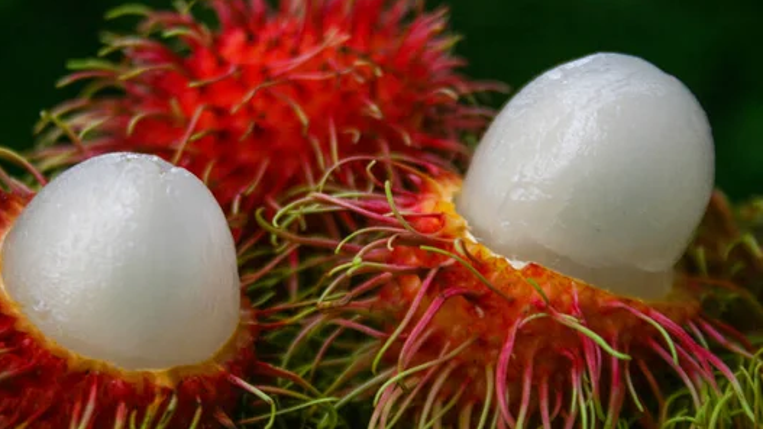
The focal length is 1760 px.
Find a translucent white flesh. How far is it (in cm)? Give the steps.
Position in the image: (594, 176)
Edge pixels: (464, 213), (710, 141)
Size in pixels = sqrt((710 - 464)^2 + (213 - 141)^2) = 256 px
True size: about 2.9 cm
Distance = focal length * true size / size in pixels = 1760 * 2.9 / 256 = 19.9 cm
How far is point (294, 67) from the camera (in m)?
0.22
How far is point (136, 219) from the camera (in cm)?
18.8
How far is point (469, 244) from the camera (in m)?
0.20
